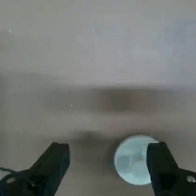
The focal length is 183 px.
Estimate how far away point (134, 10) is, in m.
0.207
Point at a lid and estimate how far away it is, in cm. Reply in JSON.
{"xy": [132, 159], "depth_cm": 22.0}
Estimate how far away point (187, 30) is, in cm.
20.7
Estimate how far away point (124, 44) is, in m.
0.211
